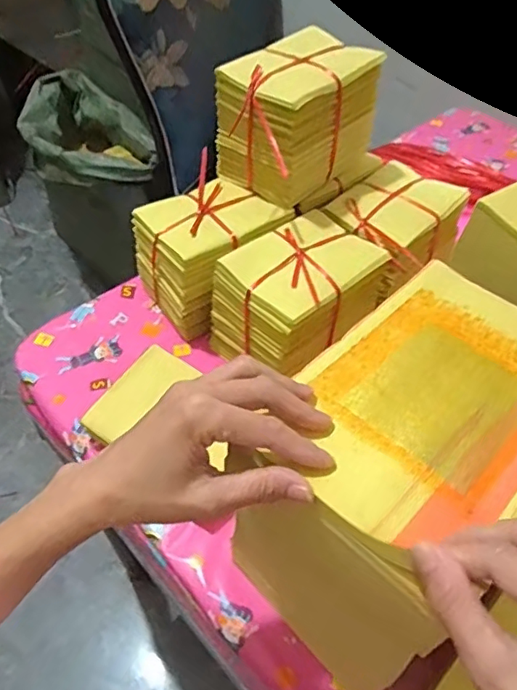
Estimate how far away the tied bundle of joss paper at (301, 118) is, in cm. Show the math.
Opposite edges: (298, 30), (297, 205)
Real span ≈ 20.7 cm
Span in the image = √((298 − 297)² + (205 − 30)²) = 175 px
Focal length ≈ 550 px
Distance from the camera = focal length × real span / span in the image = 550 × 20.7 / 175 = 65.1 cm
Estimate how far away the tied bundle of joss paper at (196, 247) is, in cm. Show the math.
Opposite edges: (284, 209), (186, 341)
Real span ≈ 20.4 cm
Span in the image = √((284 − 186)² + (341 − 209)²) = 164 px
Distance from the camera = focal length × real span / span in the image = 550 × 20.4 / 164 = 68.4 cm
